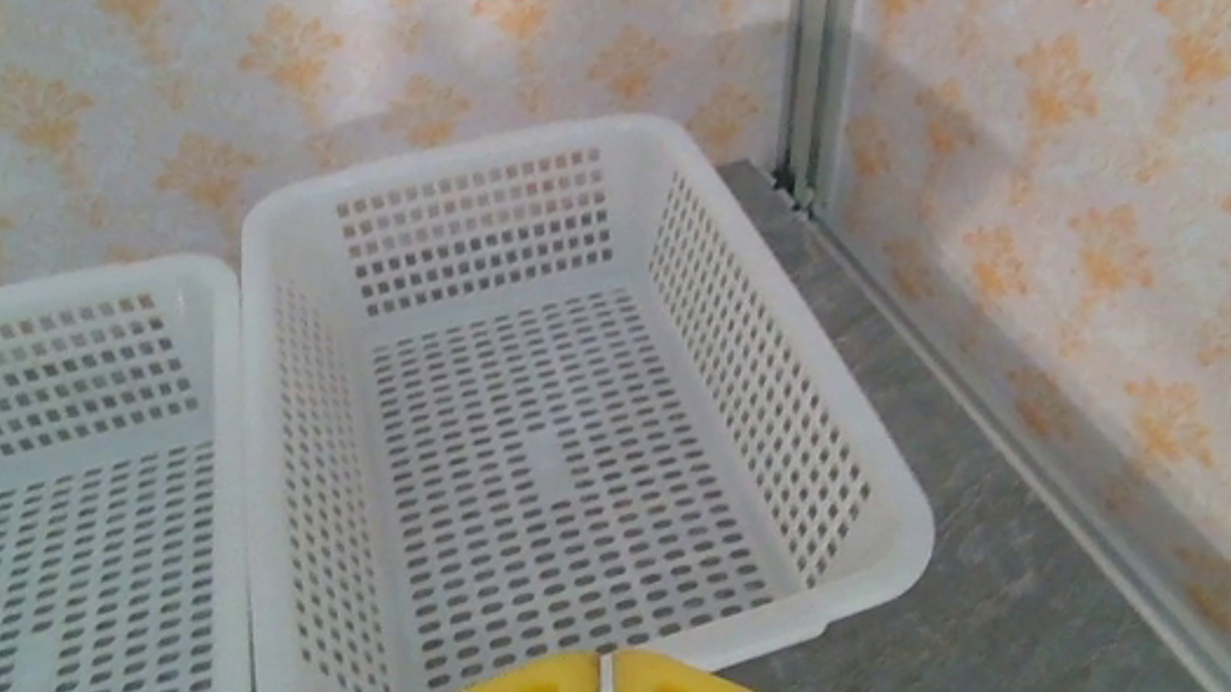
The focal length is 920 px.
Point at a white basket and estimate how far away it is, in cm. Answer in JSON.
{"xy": [559, 418], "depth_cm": 53.3}
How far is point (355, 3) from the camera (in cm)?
53.5
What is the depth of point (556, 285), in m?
0.603
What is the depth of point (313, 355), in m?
0.501
